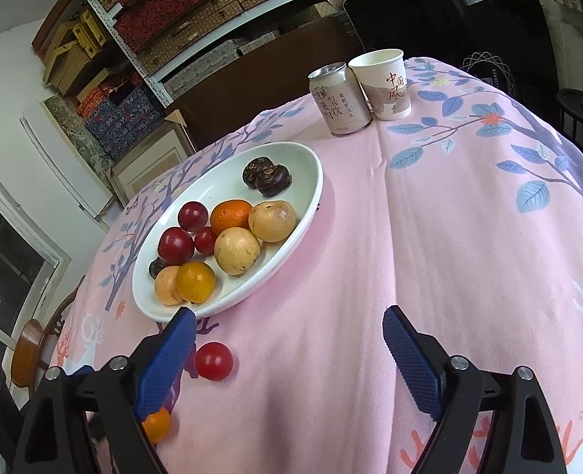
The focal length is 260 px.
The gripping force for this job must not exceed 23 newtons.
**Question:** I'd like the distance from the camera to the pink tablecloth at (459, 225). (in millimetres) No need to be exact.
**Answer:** 160 mm

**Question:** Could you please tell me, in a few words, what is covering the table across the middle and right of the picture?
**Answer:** A pink patterned tablecloth

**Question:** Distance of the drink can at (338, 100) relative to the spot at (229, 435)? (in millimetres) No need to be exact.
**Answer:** 361 mm

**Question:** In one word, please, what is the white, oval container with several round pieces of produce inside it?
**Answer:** Bowl

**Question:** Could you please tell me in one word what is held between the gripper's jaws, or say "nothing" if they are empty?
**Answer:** Nothing

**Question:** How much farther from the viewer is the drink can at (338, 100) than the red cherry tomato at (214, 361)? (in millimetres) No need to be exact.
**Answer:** 125 mm

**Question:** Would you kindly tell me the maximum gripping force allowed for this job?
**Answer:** The maximum gripping force allowed is 23 newtons.

